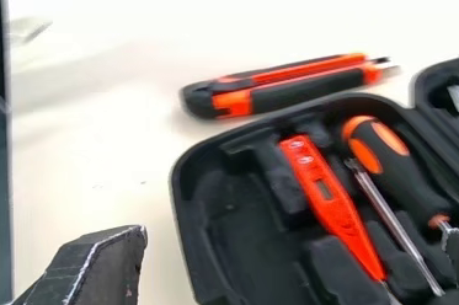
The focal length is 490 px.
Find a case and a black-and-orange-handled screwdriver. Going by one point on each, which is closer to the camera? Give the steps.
Case: at (292, 304), depth ≈ 22.5 cm
Black-and-orange-handled screwdriver: at (257, 91), depth ≈ 33.0 cm
Depths: 22.5 < 33.0
Closer: case
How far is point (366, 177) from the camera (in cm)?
25.7
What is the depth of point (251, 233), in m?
0.256
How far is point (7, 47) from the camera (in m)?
0.440
